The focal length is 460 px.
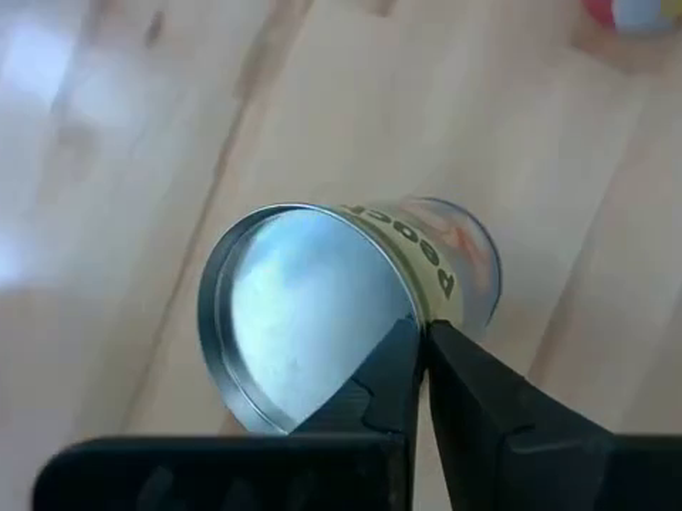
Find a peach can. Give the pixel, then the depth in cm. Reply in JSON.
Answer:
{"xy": [294, 315], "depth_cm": 13.1}

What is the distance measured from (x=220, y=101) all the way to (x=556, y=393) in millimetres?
232

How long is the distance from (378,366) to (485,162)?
0.170 meters

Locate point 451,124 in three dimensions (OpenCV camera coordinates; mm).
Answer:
(55, -66, 227)

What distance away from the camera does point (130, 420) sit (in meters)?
0.273

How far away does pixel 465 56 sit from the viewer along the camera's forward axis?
0.739ft

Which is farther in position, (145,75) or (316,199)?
(145,75)

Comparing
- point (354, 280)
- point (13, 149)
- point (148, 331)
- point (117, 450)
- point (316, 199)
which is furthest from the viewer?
point (13, 149)

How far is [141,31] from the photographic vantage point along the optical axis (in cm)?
27.5

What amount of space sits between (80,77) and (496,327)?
278 millimetres

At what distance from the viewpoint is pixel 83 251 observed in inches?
11.15

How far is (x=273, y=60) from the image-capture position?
0.830 ft

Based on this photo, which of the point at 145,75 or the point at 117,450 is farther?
the point at 145,75

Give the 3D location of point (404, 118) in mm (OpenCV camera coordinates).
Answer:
(33, -70, 233)

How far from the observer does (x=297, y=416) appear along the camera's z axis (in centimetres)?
13.3

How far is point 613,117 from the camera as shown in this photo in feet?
0.676

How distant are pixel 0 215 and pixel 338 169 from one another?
0.217 m

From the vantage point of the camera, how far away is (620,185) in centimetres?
20.5
